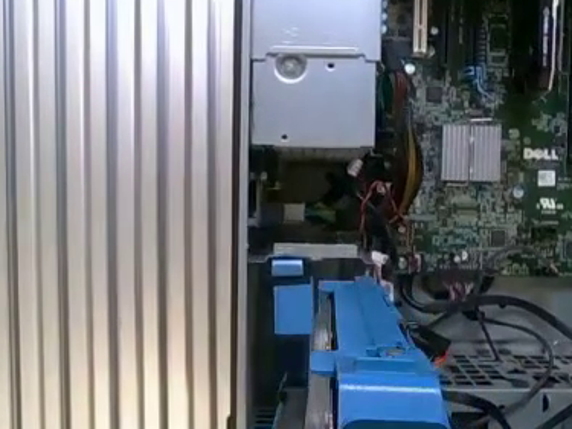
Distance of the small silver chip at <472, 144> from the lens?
approximately 45.3 centimetres
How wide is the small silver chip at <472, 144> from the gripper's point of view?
approximately 4.4 centimetres
